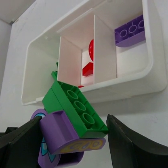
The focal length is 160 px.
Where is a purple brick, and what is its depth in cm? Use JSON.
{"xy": [130, 32], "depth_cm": 24.8}
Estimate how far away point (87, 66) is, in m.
0.305
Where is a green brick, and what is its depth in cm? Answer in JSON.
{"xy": [74, 109], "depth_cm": 13.2}
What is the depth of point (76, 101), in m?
0.147
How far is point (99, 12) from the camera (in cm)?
24.7
